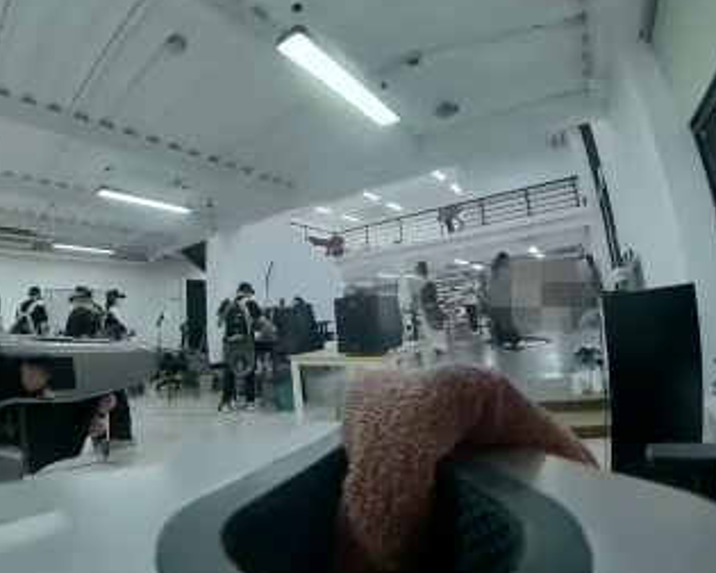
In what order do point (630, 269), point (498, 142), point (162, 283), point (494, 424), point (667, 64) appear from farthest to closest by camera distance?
point (162, 283), point (498, 142), point (630, 269), point (667, 64), point (494, 424)

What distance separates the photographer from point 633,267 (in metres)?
2.605

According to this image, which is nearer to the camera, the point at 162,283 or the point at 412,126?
the point at 412,126

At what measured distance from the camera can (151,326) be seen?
5.488 metres

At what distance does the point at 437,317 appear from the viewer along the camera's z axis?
4.872m

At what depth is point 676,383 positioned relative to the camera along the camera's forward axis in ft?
3.484

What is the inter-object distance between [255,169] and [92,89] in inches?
81.93

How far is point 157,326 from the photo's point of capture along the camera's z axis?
17.571 feet

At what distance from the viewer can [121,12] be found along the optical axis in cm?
153.1

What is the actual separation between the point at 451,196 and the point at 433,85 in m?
2.213

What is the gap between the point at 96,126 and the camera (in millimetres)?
2671

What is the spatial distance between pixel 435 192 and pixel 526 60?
2351 mm

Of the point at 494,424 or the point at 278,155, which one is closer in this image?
the point at 494,424

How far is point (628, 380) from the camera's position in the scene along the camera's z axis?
3.853ft

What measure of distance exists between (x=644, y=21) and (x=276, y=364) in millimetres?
5114

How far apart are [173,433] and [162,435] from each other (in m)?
0.130

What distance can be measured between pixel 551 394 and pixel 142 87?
14.090ft

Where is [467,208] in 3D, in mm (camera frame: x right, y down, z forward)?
(1556, -1116, 4660)

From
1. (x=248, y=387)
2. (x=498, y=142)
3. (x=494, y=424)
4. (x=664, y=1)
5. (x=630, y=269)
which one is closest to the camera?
(x=494, y=424)

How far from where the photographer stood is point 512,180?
4415 millimetres

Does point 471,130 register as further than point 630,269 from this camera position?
Yes

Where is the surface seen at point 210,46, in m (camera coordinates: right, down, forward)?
(-1.068, -1.632, 1.985)

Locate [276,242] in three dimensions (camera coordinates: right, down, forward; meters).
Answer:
(-1.111, -0.588, 4.585)
